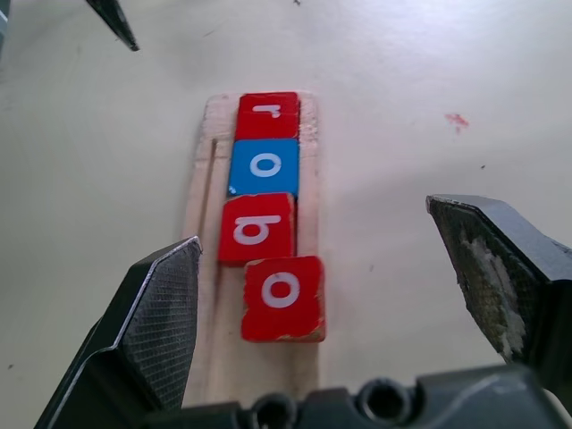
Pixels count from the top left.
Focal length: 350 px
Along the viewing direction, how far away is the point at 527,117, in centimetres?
18.3 cm
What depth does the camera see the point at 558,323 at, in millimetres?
61 mm
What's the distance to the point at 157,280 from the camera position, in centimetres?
7.6 cm
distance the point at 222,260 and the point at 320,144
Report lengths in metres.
0.079 m
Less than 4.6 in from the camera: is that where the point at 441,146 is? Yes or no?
no
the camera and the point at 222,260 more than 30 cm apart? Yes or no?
no
